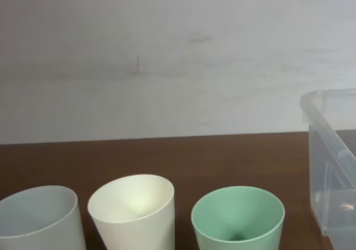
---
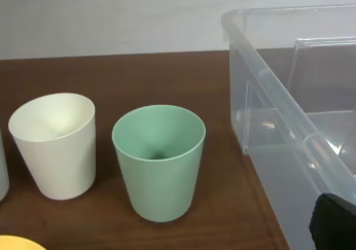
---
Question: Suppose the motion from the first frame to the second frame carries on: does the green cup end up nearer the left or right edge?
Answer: left

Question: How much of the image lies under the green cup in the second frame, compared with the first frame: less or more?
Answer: more

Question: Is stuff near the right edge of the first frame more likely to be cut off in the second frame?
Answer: no

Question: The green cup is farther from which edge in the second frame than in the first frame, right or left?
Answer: right

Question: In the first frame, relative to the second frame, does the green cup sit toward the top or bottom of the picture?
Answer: bottom

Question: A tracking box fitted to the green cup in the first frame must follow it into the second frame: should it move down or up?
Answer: up

